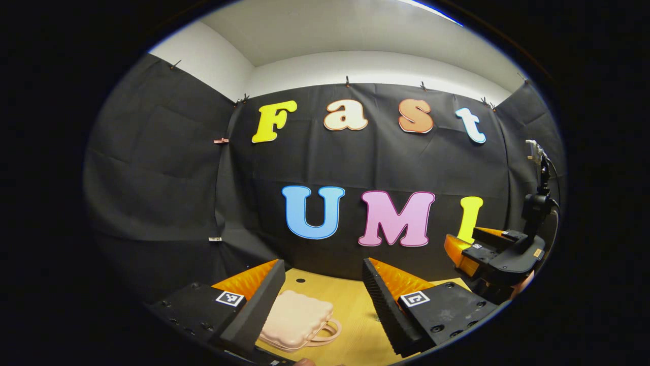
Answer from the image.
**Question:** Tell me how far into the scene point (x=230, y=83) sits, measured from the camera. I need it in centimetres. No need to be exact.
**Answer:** about 107 centimetres

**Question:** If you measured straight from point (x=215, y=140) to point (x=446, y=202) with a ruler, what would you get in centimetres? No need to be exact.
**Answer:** about 146 centimetres

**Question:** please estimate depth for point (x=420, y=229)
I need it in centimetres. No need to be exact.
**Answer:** about 70 centimetres

